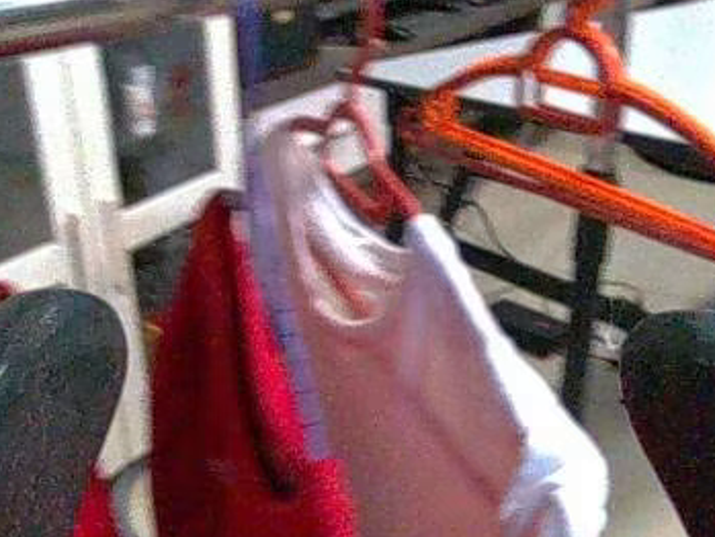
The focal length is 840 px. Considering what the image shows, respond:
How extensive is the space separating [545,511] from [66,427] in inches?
6.64

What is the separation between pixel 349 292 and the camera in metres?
0.31

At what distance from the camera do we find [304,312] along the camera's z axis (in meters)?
0.32

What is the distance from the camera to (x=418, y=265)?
280 millimetres

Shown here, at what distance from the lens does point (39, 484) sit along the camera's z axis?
0.08 m

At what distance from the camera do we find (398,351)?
28.4 cm

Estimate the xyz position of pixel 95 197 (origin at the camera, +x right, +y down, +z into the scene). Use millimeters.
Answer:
(-342, -93, 1064)

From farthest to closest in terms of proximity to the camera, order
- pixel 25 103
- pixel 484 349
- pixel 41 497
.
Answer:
pixel 25 103 → pixel 484 349 → pixel 41 497

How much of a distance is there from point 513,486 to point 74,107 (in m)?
0.91

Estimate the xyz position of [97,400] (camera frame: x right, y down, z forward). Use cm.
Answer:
(-3.0, 1.5, 9.5)

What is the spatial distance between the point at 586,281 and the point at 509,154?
0.14 meters

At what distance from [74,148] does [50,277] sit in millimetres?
165

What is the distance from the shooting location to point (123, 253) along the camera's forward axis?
1.12 m

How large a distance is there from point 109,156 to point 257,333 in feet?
2.76

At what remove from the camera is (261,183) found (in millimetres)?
332

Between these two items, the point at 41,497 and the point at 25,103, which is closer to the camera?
the point at 41,497

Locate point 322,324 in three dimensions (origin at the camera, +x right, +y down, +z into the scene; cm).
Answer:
(-1.4, 2.1, 31.2)

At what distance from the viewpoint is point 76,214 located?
40.91 inches

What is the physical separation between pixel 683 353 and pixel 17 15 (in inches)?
7.76

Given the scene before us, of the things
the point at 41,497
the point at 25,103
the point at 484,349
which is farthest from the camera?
the point at 25,103

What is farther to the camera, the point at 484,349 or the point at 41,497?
the point at 484,349

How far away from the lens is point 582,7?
1.506 feet

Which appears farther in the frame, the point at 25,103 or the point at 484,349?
the point at 25,103
